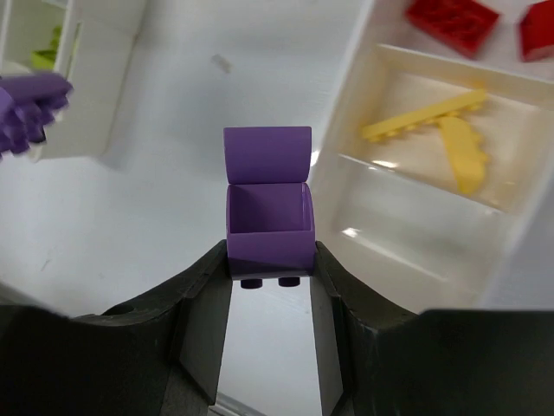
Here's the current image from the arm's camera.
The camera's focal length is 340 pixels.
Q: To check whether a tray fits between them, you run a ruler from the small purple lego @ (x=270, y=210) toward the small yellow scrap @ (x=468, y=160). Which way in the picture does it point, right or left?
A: right
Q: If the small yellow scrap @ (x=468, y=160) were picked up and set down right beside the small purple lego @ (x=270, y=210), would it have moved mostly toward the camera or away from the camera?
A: toward the camera
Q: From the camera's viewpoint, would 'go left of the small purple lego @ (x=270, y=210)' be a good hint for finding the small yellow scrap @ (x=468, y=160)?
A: no
